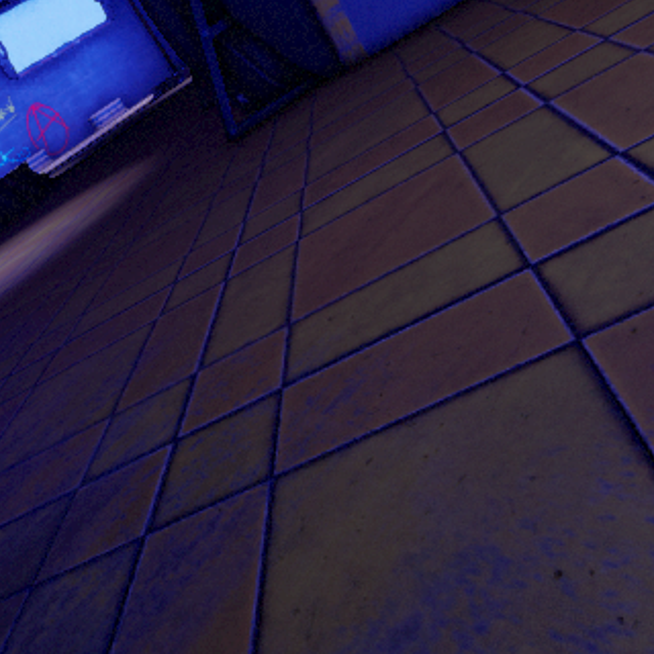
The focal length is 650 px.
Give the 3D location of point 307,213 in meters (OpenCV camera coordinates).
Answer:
(-0.10, -0.61, 3.63)

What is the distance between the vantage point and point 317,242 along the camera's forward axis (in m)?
3.17

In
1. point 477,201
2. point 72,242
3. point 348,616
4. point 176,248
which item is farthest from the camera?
point 72,242

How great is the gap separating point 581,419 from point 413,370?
0.57m

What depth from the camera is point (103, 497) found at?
2.24m

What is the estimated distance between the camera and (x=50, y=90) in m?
38.5

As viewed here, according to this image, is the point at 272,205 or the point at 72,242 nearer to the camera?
the point at 272,205

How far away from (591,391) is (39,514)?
6.52 ft

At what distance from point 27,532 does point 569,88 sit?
2.91m

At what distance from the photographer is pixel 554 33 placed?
12.7 feet

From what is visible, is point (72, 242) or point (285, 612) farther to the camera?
point (72, 242)

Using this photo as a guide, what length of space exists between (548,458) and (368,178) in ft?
8.09

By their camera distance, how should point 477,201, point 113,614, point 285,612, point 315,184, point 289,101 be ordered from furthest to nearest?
1. point 289,101
2. point 315,184
3. point 477,201
4. point 113,614
5. point 285,612

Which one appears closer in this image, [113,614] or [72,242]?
[113,614]

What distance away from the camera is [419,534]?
53.0 inches

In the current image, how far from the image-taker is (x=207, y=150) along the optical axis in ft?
25.6

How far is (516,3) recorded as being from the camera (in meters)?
5.15

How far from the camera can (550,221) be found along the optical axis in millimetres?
2117

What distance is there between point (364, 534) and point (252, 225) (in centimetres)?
287

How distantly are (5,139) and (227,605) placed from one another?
41.1 metres

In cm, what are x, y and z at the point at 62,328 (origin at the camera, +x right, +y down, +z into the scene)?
(-182, 2, 456)

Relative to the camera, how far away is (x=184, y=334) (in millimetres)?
3125

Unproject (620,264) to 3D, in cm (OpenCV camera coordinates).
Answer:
(78, -16, 173)
